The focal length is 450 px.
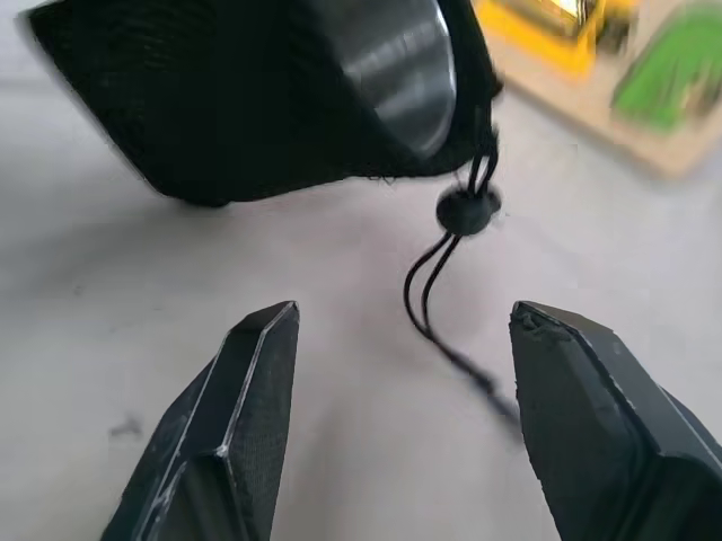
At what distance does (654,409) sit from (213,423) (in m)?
0.062

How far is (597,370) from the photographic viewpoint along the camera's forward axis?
68mm

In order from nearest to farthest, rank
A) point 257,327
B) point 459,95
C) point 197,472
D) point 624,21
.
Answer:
point 197,472 < point 257,327 < point 459,95 < point 624,21

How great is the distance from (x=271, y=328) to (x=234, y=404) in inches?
0.76

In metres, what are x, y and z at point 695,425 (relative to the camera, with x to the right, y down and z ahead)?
(0.047, 0.021, 0.061)

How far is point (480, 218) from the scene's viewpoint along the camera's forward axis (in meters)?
0.138

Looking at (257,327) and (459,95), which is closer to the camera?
(257,327)

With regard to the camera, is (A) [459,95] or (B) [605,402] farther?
(A) [459,95]

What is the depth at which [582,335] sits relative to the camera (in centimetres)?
7.5

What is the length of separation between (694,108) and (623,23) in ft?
0.244

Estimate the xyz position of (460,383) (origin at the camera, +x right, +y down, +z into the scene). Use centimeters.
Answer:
(3.4, 3.7, 14.7)

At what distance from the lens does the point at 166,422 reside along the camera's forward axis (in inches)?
2.56

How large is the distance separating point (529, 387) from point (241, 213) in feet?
0.419

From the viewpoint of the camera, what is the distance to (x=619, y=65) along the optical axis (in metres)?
0.304

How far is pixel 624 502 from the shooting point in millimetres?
61

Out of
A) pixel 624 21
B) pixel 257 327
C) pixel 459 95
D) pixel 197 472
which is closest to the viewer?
pixel 197 472

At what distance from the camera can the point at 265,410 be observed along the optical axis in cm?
7.4

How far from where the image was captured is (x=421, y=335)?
155mm

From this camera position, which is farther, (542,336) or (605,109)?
(605,109)

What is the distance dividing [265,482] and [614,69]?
35.2 centimetres

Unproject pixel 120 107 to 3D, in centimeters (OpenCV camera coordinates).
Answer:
(-6.8, -4.7, 12.6)

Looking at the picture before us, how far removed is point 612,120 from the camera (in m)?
0.320
